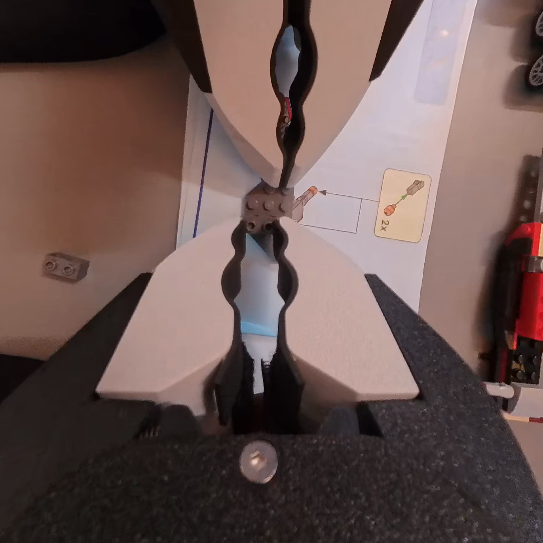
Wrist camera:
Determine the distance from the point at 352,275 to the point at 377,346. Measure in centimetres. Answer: 2.6 centimetres
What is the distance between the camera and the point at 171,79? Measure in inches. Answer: 5.7 inches
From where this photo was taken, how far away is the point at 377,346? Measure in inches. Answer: 3.0 inches
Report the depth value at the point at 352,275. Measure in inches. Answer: 3.8 inches
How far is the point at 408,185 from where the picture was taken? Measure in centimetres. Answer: 16.3 centimetres
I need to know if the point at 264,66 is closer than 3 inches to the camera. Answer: no
